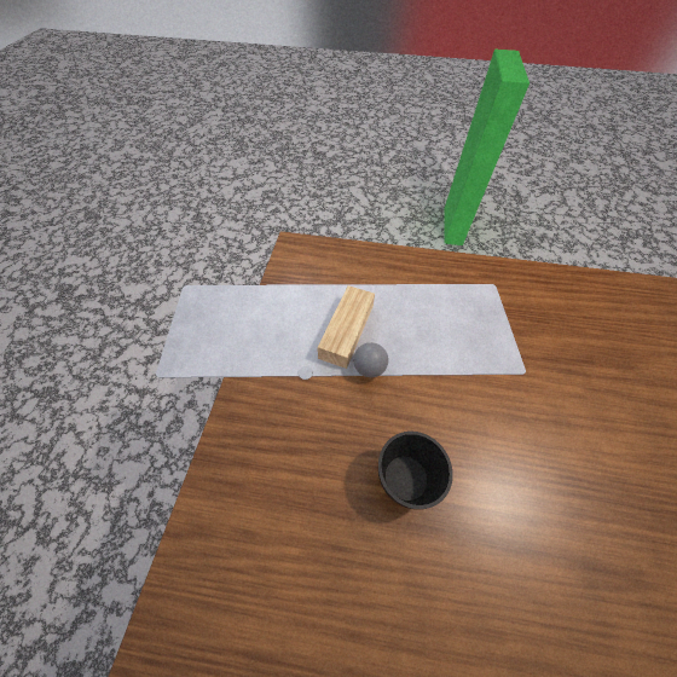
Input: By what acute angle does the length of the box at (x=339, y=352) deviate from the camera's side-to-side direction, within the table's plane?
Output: ~69°
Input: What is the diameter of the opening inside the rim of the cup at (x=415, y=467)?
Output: ~0.083 metres
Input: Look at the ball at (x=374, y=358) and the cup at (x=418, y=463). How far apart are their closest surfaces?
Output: ~0.108 metres
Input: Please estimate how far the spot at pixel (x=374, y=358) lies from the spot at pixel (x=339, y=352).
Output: ~0.059 metres
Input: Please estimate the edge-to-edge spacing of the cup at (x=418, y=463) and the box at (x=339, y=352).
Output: ~0.146 metres
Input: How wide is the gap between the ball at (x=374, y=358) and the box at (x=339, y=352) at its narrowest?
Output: ~0.007 metres
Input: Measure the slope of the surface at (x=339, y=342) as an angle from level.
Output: ~0°
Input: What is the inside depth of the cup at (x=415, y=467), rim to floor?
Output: ~0.064 metres
